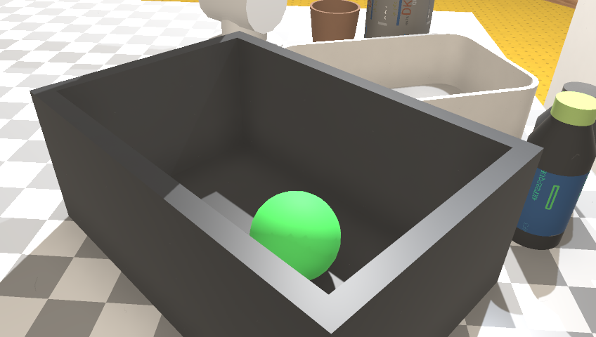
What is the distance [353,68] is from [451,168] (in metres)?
0.307

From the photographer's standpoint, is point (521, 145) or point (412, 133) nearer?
point (521, 145)

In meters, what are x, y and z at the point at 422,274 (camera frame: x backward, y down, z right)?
(-0.241, 0.052, 0.061)

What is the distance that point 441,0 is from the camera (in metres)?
3.643

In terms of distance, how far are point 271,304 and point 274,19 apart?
20.88 inches

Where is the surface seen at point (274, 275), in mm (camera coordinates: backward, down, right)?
(-217, 47, -10)

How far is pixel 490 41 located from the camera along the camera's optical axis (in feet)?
2.705

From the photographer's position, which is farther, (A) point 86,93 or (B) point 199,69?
(B) point 199,69

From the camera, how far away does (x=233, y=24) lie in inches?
26.37

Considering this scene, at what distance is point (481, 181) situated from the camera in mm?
279

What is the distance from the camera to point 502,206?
0.296 m

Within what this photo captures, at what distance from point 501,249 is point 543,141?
0.091 m

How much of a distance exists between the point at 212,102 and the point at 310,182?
4.83 inches

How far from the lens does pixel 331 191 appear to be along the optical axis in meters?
0.457

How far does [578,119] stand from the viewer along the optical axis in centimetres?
35.1

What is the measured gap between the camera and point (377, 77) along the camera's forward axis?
64.4cm

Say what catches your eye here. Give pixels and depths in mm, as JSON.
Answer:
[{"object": "ball", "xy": [299, 232], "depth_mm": 331}]

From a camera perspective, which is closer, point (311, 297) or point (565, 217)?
point (311, 297)
